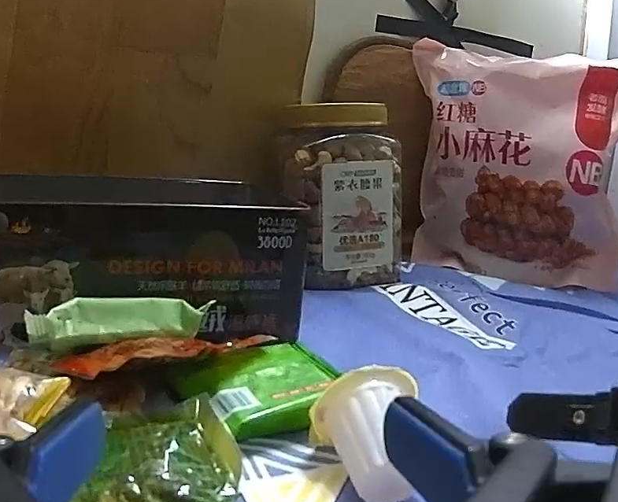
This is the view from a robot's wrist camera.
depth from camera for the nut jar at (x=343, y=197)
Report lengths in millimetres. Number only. 479
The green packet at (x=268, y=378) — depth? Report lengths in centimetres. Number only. 27.3
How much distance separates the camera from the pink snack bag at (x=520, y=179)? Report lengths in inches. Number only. 20.6
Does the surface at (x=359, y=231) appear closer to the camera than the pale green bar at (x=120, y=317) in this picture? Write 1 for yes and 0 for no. 0
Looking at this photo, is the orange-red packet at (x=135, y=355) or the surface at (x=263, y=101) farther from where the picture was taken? surface at (x=263, y=101)
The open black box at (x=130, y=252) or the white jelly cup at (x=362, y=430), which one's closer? white jelly cup
